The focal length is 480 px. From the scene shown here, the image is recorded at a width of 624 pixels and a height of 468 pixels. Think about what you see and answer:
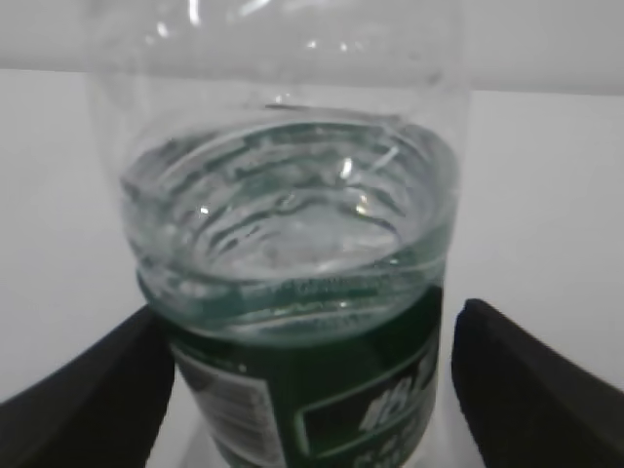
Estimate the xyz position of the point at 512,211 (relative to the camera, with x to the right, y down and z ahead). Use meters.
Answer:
(0.092, -0.003, 0.224)

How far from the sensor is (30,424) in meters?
0.069

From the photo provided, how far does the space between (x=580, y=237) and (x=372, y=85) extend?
0.656ft

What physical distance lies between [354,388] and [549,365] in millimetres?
34

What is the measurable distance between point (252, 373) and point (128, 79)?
14.71 inches

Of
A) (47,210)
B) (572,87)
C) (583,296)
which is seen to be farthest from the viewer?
(572,87)

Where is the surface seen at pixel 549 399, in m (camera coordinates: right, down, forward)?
(0.037, 0.029, 0.076)

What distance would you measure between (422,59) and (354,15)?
0.194 feet

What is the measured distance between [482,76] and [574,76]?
0.196ft

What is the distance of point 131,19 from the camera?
398 millimetres

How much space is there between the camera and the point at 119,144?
12.27 inches

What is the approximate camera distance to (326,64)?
0.366 m

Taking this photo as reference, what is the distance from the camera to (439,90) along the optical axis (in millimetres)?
343

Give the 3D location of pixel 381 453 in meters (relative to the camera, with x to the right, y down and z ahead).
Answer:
(0.014, 0.048, 0.098)

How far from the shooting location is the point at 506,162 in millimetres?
258

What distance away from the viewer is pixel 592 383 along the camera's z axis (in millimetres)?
77

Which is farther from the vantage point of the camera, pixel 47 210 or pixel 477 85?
pixel 477 85

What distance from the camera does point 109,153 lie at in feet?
0.988

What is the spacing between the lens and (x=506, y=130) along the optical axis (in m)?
0.287

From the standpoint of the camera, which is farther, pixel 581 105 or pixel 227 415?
pixel 581 105

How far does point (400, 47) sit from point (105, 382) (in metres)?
0.323

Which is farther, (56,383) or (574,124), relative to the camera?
(574,124)

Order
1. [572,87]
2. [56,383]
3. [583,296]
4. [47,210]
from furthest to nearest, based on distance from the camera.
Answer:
[572,87]
[47,210]
[583,296]
[56,383]
